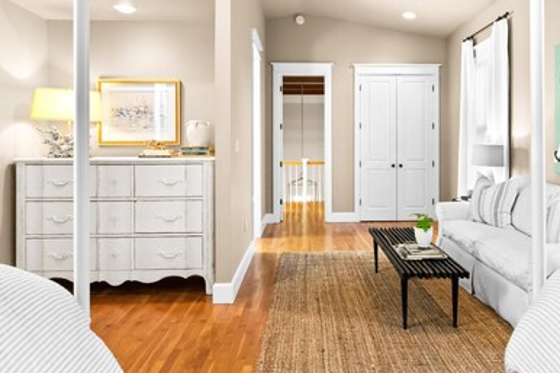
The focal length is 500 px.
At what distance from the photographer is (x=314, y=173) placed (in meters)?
9.95

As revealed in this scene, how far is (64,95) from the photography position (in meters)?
3.89

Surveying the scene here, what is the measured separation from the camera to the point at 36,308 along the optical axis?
109cm

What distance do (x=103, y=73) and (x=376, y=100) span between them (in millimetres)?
3897

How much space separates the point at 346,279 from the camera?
13.4 ft

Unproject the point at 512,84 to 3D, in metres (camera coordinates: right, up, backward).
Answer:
(2.40, 1.05, -4.89)

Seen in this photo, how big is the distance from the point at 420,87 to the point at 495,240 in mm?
4120

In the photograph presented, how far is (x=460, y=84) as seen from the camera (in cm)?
627

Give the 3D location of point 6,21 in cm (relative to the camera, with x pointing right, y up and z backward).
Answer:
(-200, 123, -377)

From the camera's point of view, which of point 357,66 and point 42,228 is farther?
point 357,66

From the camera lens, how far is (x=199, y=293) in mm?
3840

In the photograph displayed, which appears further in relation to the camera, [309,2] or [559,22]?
[309,2]

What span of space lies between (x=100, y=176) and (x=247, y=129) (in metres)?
1.52

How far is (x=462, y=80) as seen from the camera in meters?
6.07

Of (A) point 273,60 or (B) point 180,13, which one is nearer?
(B) point 180,13

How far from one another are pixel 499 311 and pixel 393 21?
15.0 ft

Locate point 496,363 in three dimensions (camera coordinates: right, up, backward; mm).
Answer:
(1075, -873, -2422)

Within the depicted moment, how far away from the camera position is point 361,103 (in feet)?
23.1

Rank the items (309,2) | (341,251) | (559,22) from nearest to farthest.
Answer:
(559,22)
(341,251)
(309,2)

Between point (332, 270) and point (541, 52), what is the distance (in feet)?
10.2

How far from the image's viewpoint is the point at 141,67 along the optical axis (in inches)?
178

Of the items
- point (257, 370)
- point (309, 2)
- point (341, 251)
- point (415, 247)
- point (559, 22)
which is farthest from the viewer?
point (309, 2)

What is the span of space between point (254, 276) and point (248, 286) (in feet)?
0.98
